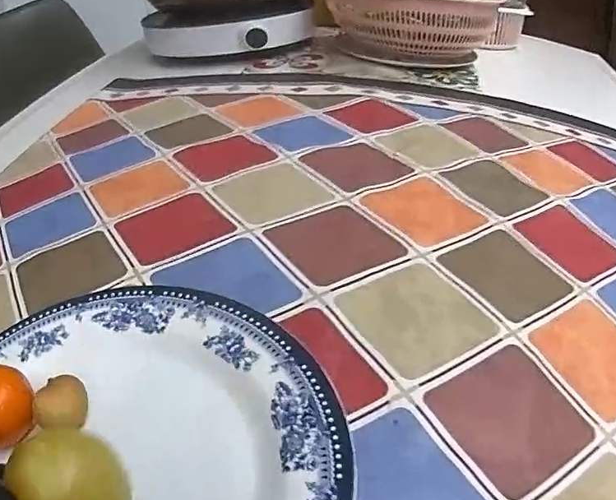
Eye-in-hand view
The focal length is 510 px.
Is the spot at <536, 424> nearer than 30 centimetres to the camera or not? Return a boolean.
true
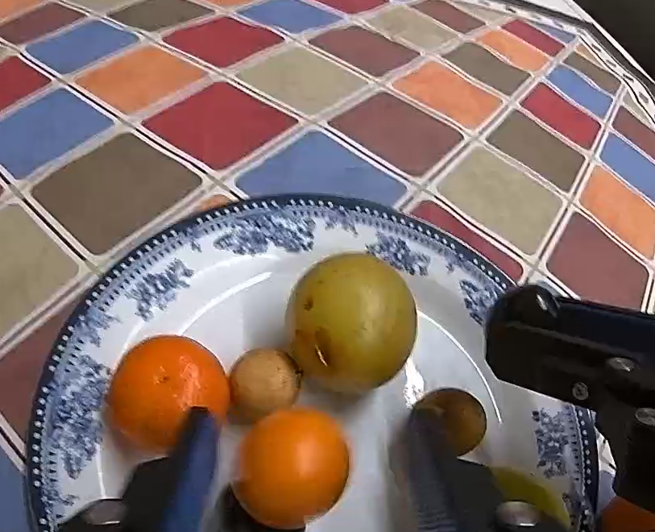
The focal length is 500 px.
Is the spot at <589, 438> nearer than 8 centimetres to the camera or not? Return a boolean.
false
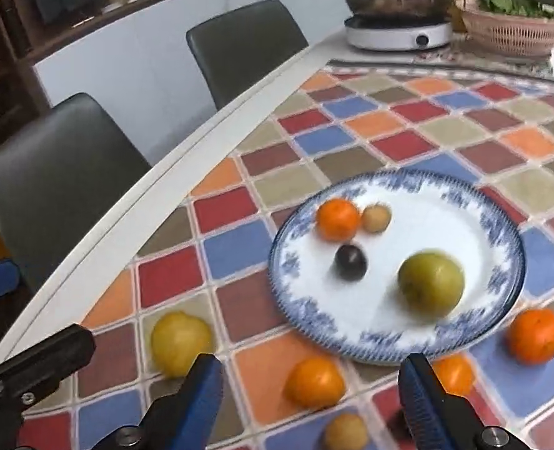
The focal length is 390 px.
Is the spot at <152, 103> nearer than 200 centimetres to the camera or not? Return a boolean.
true
